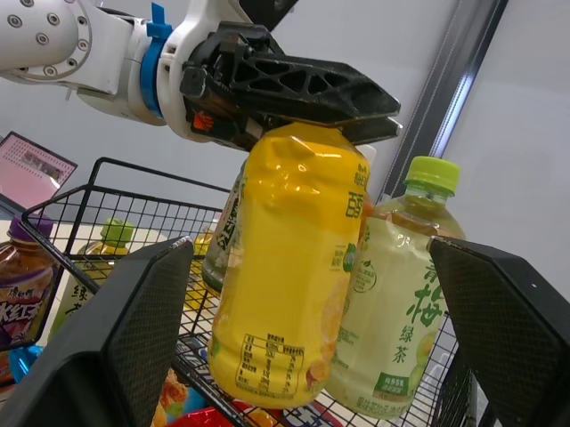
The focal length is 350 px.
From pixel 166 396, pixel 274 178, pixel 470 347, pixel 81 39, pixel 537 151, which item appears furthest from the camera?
pixel 537 151

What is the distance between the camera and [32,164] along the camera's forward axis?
104.5 cm

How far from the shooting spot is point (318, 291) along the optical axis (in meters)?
0.133

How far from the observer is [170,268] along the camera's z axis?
0.084 meters

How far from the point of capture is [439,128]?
2.463ft

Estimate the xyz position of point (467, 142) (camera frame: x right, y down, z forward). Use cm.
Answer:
(38.5, -15.8, 74.1)

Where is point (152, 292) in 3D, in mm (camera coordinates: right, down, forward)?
(-28, 16, 73)

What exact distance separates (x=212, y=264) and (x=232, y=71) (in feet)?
0.545

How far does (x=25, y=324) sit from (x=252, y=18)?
0.305m

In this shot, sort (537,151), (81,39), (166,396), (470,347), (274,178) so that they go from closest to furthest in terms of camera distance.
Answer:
(470,347) < (274,178) < (81,39) < (166,396) < (537,151)

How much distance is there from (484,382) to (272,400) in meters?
0.078

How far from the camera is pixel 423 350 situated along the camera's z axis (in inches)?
7.54

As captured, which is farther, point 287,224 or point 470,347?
point 287,224

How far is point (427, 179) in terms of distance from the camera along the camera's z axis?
20.3 centimetres

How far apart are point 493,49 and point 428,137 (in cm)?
23.0

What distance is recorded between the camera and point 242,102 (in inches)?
6.06

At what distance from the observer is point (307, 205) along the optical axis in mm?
127

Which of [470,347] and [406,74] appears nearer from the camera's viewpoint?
[470,347]

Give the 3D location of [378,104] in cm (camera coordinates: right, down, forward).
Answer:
(3.5, -4.3, 13.2)

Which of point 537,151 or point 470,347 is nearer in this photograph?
point 470,347

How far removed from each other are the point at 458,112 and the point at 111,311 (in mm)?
838

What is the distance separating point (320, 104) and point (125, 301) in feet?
0.320

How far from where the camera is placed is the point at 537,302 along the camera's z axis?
0.213ft
